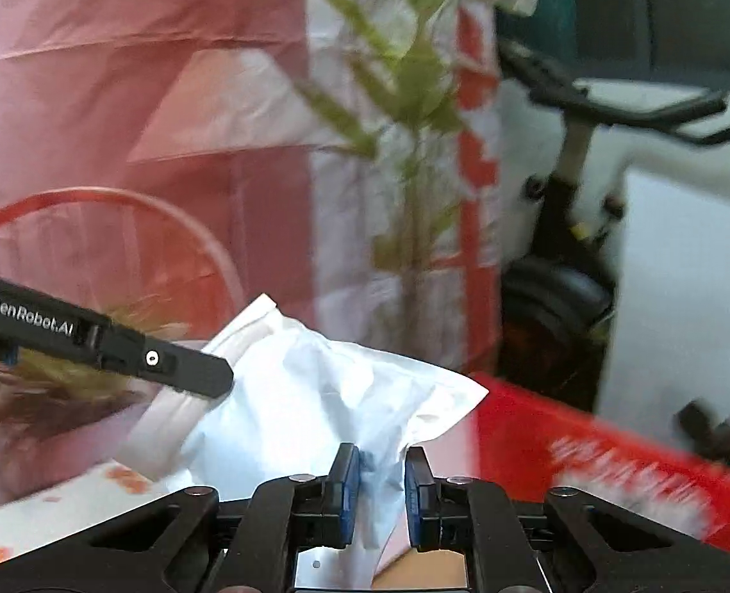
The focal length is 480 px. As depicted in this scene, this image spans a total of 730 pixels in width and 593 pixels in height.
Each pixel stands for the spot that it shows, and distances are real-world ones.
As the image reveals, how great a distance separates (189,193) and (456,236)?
456 millimetres

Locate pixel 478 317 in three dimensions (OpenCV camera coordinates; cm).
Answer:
(20.8, 3.7, 86.6)

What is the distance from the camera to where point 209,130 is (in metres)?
0.48

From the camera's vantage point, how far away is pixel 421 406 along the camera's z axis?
142mm

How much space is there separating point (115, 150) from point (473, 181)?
56.7cm

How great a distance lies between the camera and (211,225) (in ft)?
1.69

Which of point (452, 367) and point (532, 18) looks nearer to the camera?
point (452, 367)

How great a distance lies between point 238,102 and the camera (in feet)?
1.62

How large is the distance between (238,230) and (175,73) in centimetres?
19.7

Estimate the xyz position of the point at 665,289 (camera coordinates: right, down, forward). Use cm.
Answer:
(52.2, -2.5, 71.7)

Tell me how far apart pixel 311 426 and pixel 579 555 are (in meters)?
0.11

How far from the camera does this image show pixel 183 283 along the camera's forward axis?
50.8 cm

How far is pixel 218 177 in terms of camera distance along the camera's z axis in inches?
19.88

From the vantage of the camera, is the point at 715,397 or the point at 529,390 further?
the point at 529,390

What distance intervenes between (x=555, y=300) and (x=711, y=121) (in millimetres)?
569

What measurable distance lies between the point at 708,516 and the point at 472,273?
0.61m

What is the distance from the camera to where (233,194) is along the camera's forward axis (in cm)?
52.2

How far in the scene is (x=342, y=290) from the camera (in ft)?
2.19

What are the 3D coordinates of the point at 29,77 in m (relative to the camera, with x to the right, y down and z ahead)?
(-0.315, -0.217, 0.335)

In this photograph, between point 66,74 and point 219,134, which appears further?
point 219,134

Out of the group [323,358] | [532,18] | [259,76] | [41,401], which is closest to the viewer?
[323,358]

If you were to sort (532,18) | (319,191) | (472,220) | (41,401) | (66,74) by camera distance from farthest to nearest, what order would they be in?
1. (532,18)
2. (472,220)
3. (319,191)
4. (41,401)
5. (66,74)

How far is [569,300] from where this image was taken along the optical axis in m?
0.87
